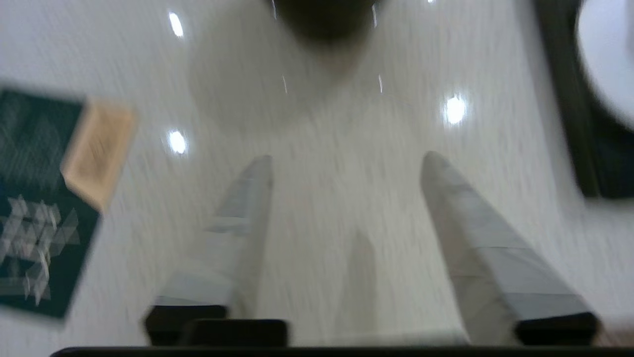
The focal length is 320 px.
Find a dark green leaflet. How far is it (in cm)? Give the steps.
Position in the image: (40, 198)
Edges: (49, 97), (49, 315)
Size in the image = 315 - 97 = 218 px
Actual size ~ 13.5 cm
Depth = focal length * actual size / size in the image = 320 * 13.5 / 218 = 19.8 cm
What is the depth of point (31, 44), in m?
0.220
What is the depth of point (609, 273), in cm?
16.6
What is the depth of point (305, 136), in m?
0.193
